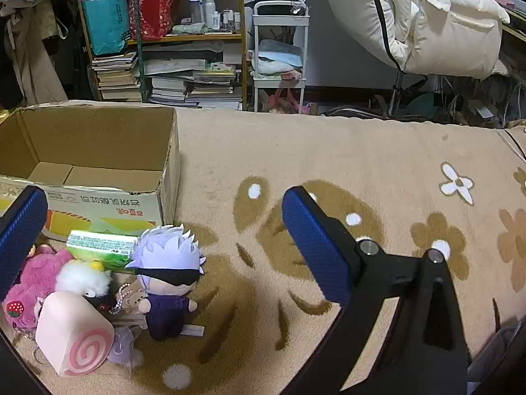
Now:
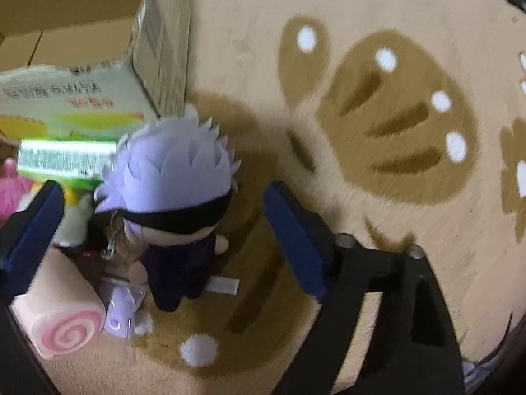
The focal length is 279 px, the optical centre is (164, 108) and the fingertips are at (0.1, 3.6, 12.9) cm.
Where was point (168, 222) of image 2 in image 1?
[165, 276]
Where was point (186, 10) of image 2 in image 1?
[178, 171]
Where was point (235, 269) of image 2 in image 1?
[203, 320]
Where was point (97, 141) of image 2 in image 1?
[125, 235]
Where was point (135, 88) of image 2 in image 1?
[157, 207]
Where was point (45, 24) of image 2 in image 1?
[76, 161]
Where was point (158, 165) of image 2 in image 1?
[162, 246]
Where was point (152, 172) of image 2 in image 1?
[159, 249]
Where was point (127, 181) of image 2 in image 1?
[145, 252]
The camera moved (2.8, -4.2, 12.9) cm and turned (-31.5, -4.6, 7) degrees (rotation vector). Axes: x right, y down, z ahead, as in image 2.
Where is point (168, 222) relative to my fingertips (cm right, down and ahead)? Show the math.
In image 1: (165, 276)
Lens distortion: too large to triangulate
Depth ≈ 12.7 cm
Right of the camera ≈ 0.2 cm
Down from the camera ≈ 5.5 cm
Offset = (right, down, depth) - fingertips = (0.2, 5.5, 12.7) - (0.1, 3.6, 12.9) = (0.1, 1.9, -0.2) cm
If I closed now, would that point be between the fingertips? maybe
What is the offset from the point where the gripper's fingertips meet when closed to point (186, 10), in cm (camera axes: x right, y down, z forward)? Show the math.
In image 1: (178, 171)
Lens distortion: small
With the camera's turn undone = (178, 171) rotated by (31.5, 4.6, -7) degrees = (200, 10)
Parallax in x = 200 - 186 = 14 px
Pixels from centre = 200 - 164 = 36 px
Depth = (focal length * move right - pixels from centre * move ahead) / parallax = (279 * 2.8 - 36 * 12.9) / 14 = (781.2 - 464.4) / 14 = 316.8 / 14 = 22.6 cm
Right of the camera ≈ 1.9 cm
Down from the camera ≈ -8.3 cm
Offset = (right, down, depth) - fingertips = (1.9, -8.3, 22.6) - (0.1, 3.6, 12.9) = (1.8, -11.9, 9.7) cm
If I closed now, would that point be between the fingertips? no
